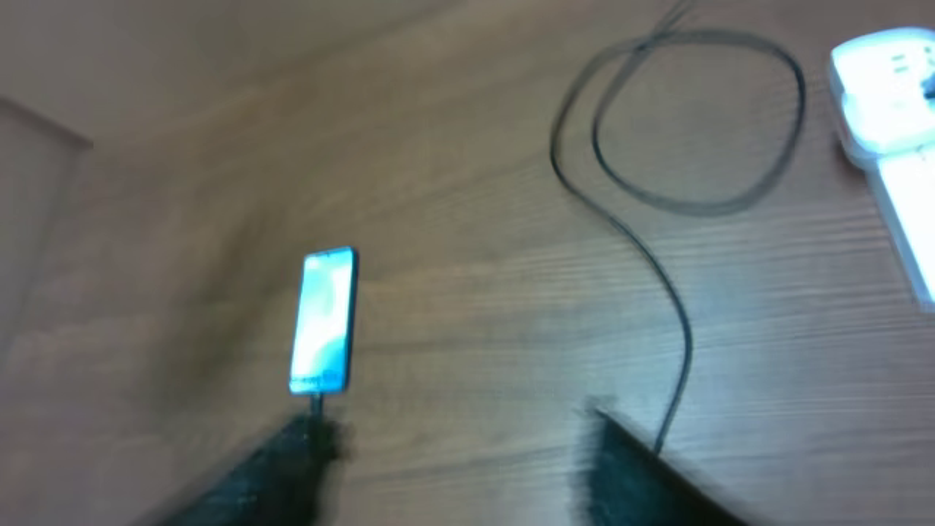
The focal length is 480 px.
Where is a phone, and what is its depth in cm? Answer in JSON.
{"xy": [329, 269], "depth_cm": 54.4}
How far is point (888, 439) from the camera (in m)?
0.300
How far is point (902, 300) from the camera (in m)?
0.320
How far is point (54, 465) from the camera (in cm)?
65.6
